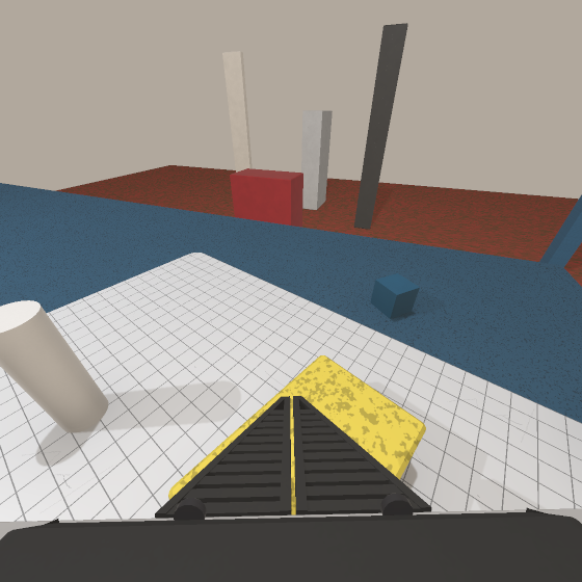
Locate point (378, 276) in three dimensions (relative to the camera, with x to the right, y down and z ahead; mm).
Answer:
(108, -17, 316)

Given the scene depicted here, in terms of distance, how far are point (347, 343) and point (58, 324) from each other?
0.887 ft

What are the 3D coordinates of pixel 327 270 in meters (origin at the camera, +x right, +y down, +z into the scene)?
(0.047, -0.026, 0.329)

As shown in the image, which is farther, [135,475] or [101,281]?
[101,281]

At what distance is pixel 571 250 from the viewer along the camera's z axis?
168.0 cm

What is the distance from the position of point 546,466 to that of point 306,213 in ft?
9.415

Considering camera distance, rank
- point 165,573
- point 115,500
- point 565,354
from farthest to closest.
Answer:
point 565,354 > point 115,500 > point 165,573

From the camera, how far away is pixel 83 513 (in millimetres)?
130

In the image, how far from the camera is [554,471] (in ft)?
0.476

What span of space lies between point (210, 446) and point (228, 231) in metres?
0.346

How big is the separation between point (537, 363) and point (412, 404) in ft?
0.400

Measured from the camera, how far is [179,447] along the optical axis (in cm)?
15.5

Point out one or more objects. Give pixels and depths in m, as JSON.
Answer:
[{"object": "cylinder", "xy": [48, 367], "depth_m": 0.134}, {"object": "cube", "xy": [394, 295], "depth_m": 0.239}]

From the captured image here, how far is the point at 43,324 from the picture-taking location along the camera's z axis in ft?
0.425

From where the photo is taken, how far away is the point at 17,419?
16.9 centimetres

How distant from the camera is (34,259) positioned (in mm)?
353

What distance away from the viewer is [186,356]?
21.2 cm

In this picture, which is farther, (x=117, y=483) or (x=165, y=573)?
(x=117, y=483)
